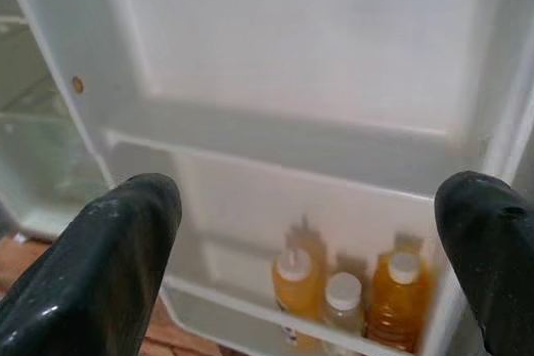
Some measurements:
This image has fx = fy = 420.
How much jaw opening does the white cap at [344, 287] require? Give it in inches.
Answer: 1.6 inches
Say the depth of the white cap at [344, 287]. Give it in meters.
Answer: 0.480 meters
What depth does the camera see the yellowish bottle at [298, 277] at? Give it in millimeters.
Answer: 480 millimeters
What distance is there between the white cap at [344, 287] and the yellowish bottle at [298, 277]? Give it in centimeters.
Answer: 5.5 centimeters
